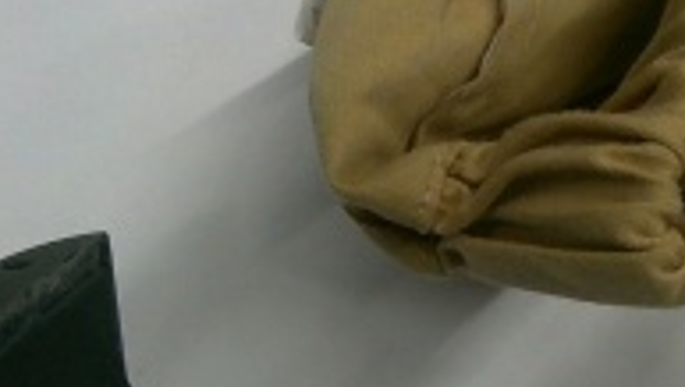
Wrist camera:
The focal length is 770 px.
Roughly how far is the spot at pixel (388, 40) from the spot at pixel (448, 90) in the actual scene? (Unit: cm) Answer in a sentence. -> The distance of the spot at pixel (388, 40) from the spot at pixel (448, 90) is about 1.1 centimeters.
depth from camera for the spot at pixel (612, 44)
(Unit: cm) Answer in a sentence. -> The image puts the spot at pixel (612, 44) at a depth of 11.9 centimeters.
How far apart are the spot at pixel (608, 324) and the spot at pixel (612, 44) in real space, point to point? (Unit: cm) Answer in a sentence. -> A straight line from the spot at pixel (608, 324) to the spot at pixel (612, 44) would be 5.7 centimeters long.
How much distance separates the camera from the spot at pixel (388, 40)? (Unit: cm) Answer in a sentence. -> The scene depth at the spot at pixel (388, 40) is 10.2 centimeters.
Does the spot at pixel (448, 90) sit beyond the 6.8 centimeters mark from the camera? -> Yes.
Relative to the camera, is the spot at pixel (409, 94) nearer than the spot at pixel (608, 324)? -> Yes.
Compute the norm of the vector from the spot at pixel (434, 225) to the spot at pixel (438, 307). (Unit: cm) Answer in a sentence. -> A string stretched from the spot at pixel (434, 225) to the spot at pixel (438, 307) would measure 5.0 centimeters.
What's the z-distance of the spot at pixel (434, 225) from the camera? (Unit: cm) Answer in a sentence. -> The spot at pixel (434, 225) has a depth from the camera of 10.0 centimeters.
